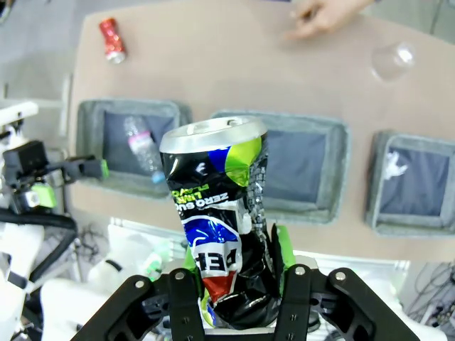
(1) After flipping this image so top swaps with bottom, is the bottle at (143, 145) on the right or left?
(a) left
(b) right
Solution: a
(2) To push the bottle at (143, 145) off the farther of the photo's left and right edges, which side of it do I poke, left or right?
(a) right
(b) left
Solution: b
